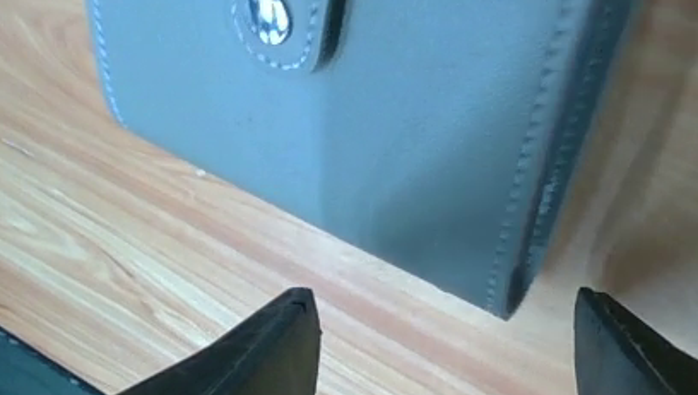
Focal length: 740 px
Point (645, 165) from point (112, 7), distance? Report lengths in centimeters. 11.2
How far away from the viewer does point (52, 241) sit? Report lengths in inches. 10.8
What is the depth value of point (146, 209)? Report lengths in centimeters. 22.9
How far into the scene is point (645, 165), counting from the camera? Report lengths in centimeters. 12.6
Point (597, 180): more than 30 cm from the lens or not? no
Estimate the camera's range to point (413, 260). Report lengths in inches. 5.5
